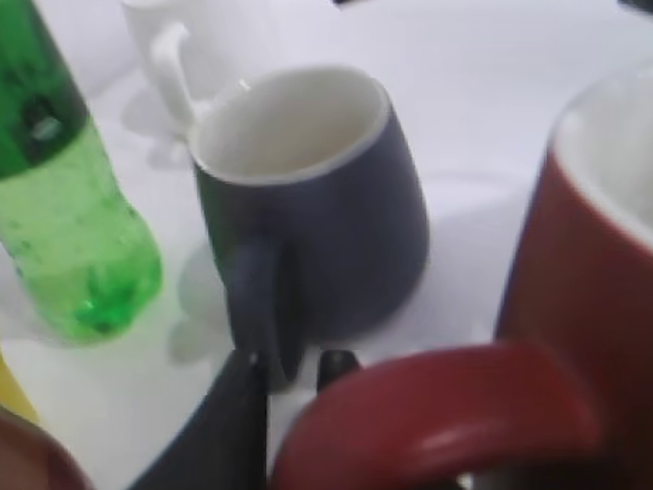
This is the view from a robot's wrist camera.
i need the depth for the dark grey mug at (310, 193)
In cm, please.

~23.4 cm.

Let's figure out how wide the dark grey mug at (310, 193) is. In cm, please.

~8.4 cm.

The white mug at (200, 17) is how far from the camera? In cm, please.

~38.6 cm.

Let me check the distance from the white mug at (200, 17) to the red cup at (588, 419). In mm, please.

~349 mm.

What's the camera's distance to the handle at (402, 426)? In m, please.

~0.067 m.

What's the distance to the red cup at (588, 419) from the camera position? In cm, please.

~6.8 cm.

